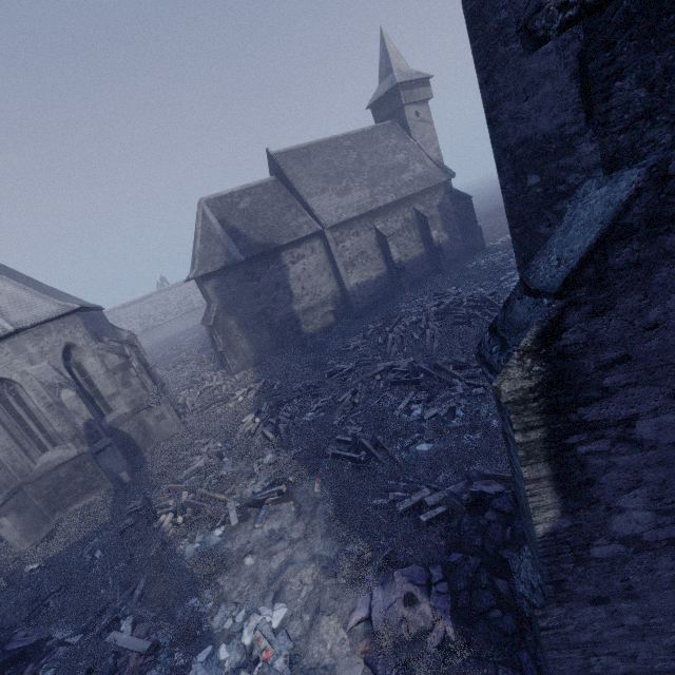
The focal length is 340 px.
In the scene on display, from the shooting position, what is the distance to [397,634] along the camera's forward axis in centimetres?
555

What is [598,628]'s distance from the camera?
3.57 metres

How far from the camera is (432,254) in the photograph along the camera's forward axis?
2772 cm

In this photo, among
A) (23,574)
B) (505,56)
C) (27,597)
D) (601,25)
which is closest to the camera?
(601,25)

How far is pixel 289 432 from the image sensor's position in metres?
13.0

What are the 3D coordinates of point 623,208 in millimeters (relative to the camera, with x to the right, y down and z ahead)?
(1848, -834, 2178)

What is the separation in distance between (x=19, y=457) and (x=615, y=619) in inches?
699

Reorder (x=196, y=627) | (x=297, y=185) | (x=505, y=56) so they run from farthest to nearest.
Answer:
(x=297, y=185), (x=196, y=627), (x=505, y=56)

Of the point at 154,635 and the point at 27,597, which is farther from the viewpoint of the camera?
the point at 27,597

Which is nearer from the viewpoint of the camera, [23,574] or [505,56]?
[505,56]

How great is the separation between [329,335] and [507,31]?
19.6m

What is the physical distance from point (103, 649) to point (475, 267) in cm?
2612

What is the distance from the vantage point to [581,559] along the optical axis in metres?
3.26

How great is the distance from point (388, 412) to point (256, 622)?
6.97m

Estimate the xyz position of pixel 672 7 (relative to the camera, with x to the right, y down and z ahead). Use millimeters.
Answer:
(1860, -1831, 1875)

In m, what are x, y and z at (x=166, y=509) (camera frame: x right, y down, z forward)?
(-5.61, 5.64, 11.04)

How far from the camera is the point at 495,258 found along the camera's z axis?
2606 centimetres

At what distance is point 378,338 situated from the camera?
1858 cm

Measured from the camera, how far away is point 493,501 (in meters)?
6.51

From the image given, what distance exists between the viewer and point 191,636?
22.9 feet

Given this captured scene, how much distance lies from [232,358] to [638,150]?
912 inches

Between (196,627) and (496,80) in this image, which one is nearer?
(496,80)

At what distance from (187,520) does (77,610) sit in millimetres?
2992
